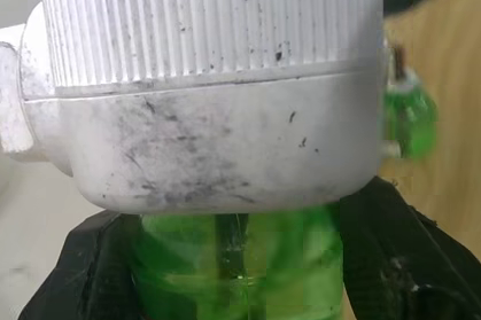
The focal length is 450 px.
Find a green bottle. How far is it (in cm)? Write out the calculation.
Position in the image: (238, 315)
Edges: (141, 313), (342, 300)
Size in the image = sqrt((342 - 141)**2 + (313 - 300)**2) = 201 px
Physical size ~ 3.7 cm
Depth = focal length * physical size / size in the image = 450 * 3.7 / 201 = 8.3 cm
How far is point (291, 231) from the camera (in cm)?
7.6
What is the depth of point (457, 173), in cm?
28.9
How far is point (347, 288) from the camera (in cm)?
8.4
